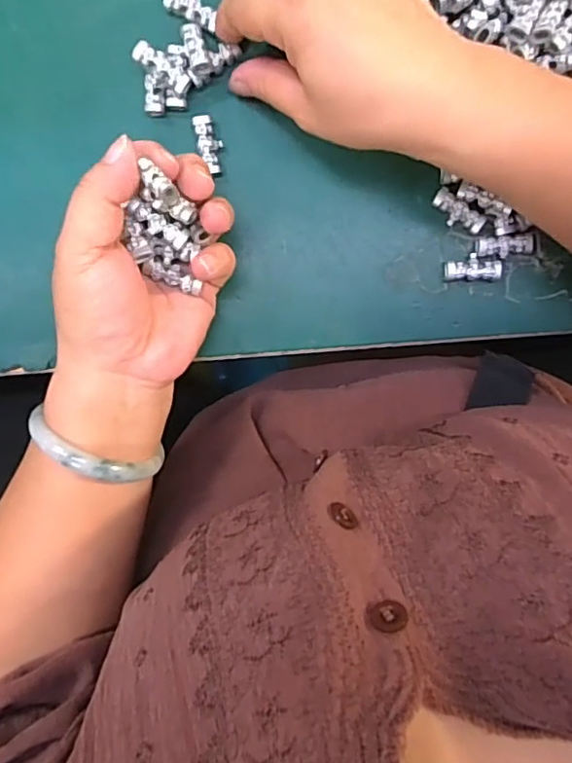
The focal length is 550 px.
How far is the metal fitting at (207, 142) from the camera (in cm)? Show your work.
Edges: (201, 114), (216, 177)
Actual size ≈ 3.4 cm
Size in pixels = sqrt((216 - 201)^2 + (177 - 114)^2) = 65 px
Distance from the camera = focal length * actual size / size in pixels = 550 * 3.4 / 65 = 28.8 cm
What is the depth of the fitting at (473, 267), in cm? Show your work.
Edges: (443, 267), (503, 267)
Actual size ≈ 3.3 cm
Size in pixels = 503 - 443 = 60 px
Distance from the camera = focal length * actual size / size in pixels = 550 * 3.3 / 60 = 30.2 cm
